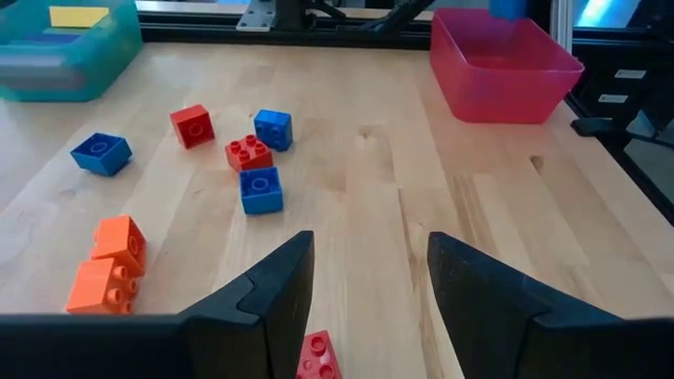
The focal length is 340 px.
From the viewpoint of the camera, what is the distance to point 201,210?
0.284 meters

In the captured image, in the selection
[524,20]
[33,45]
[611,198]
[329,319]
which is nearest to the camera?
[329,319]

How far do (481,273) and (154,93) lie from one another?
17.56 inches

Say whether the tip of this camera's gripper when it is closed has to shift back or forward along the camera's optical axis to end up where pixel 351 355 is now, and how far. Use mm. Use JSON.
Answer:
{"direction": "forward", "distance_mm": 97}

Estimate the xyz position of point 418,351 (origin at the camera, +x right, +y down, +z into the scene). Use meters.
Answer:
(0.049, 0.098, 0.210)

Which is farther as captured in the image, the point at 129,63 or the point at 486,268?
the point at 129,63

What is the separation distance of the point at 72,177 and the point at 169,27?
31.2 cm

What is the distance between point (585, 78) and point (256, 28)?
20.56 inches

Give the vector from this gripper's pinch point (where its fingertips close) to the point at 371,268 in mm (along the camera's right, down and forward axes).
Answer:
(13, 37, 140)

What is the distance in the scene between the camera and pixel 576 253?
0.265m

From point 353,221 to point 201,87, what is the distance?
27.9 cm

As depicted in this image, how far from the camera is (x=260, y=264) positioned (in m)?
0.081

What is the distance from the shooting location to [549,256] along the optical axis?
26.2 centimetres

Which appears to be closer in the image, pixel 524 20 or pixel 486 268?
pixel 486 268

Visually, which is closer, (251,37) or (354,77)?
(354,77)

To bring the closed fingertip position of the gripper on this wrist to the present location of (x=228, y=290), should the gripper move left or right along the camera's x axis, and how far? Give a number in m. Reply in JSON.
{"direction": "left", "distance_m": 0.033}

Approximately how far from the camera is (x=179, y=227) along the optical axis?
271 mm

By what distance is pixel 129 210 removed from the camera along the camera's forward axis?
0.923ft

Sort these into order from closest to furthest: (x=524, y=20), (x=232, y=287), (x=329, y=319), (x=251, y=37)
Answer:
(x=232, y=287), (x=329, y=319), (x=524, y=20), (x=251, y=37)

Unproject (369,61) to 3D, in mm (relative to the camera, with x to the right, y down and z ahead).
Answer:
(42, -188, 488)

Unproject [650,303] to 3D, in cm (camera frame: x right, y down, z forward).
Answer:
(21.7, 7.8, 23.6)

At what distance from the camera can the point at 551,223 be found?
0.935 feet

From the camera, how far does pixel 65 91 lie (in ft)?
1.247

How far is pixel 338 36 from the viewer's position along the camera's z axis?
510 mm

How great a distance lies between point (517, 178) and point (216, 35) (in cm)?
46.0

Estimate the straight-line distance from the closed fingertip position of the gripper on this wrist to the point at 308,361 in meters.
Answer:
0.109

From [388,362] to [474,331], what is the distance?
14.5 cm
